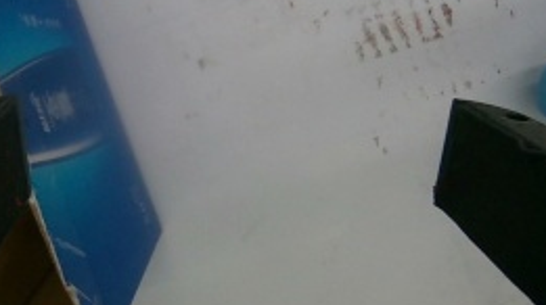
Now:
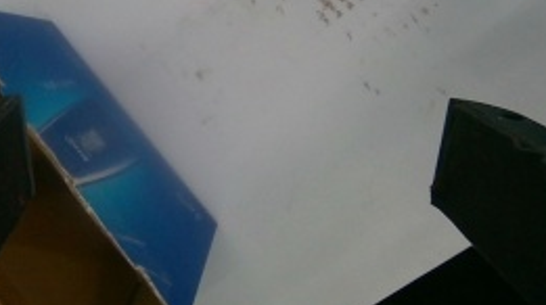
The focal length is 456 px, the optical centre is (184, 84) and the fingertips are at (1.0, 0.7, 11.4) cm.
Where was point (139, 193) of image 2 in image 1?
[92, 179]
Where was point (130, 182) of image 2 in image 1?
[87, 166]
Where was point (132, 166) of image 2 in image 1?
[95, 146]
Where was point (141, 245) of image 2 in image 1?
[79, 256]
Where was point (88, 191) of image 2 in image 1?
[39, 173]
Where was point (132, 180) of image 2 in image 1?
[90, 163]
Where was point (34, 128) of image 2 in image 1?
out of view
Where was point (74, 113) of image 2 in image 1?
[48, 65]
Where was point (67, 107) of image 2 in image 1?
[43, 55]
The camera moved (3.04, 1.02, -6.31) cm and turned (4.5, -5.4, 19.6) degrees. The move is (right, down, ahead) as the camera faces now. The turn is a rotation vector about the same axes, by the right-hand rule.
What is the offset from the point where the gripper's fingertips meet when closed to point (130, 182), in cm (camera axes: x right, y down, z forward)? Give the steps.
In image 1: (87, 166)
Lens distortion: small
Without the rotation = (87, 166) rotated by (-4.5, 5.4, -19.6) degrees = (168, 223)
Parallax in y = 223 - 182 = 41 px
Pixels from centre = 223 - 84 = 139 px
Depth = (focal length * move down - pixels from centre * move ahead) / parallax = (456 * 1.02 - 139 * (-6.31)) / 41 = (465.12 - (-877.09)) / 41 = 1342.21 / 41 = 32.7 cm
Right of the camera = (x - centre x) * depth / focal length = (130 - 184) * 32.7 / 456 = -3.9 cm
Down from the camera = (y - centre y) * depth / focal length = (182 - 84) * 32.7 / 456 = 7.0 cm
From the fingertips = (right, down, depth) - fingertips = (-3.9, 7.0, 32.7) - (1.0, 0.7, 11.4) = (-4.9, 6.3, 21.3) cm
If I closed now, would that point be between the fingertips? no
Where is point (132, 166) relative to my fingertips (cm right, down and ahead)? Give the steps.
In image 1: (95, 146)
Lens distortion: small
Without the rotation = (95, 146) rotated by (-4.5, 5.4, -19.6) degrees = (169, 201)
Parallax in x = 169 - 132 = 37 px
Pixels from centre = 169 - 184 = -15 px
Depth = (focal length * move right - pixels from centre * move ahead) / parallax = (456 * 3.04 - (-15) * (-6.31)) / 37 = (1386.24 - 94.65) / 37 = 1291.59 / 37 = 34.9 cm
Right of the camera = (x - centre x) * depth / focal length = (132 - 184) * 34.9 / 456 = -4.0 cm
Down from the camera = (y - centre y) * depth / focal length = (166 - 84) * 34.9 / 456 = 6.3 cm
From the fingertips = (right, down, depth) - fingertips = (-4.0, 6.3, 34.9) - (1.0, 0.7, 11.4) = (-5.0, 5.6, 23.5) cm
If I closed now, would that point be between the fingertips? no
